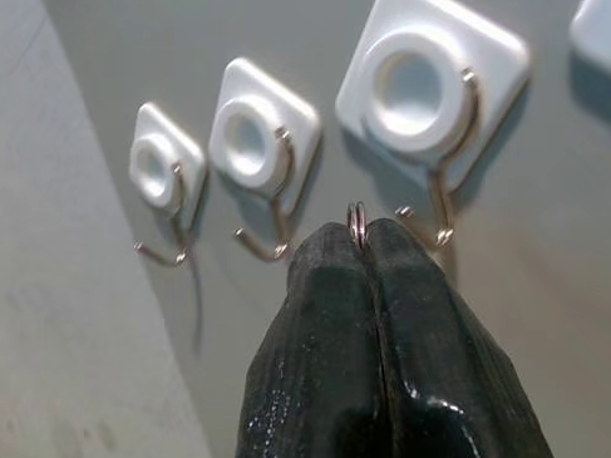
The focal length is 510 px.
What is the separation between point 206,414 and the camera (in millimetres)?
262

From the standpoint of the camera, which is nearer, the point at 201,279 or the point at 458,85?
the point at 458,85

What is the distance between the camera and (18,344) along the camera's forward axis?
1.549 feet

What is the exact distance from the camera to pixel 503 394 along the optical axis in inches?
2.37

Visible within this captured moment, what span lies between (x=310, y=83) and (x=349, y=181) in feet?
0.105

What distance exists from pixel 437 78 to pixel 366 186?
0.041m

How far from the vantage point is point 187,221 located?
0.214 m

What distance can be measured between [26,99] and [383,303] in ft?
0.960

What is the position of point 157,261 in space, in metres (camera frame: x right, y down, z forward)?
(-0.069, 0.015, 0.240)

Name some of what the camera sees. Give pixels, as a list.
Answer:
- key ring (358, 216)

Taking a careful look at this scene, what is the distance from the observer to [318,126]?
15.6cm

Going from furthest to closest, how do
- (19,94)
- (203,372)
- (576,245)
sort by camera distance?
(19,94) > (203,372) > (576,245)

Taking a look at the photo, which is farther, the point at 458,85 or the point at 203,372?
the point at 203,372

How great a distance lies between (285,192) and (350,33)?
0.057 meters

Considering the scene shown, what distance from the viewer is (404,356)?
0.063 m

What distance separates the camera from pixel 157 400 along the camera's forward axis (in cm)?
30.1

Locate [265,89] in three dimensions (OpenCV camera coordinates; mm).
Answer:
(-13, -45, 164)

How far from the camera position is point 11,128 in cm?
32.1
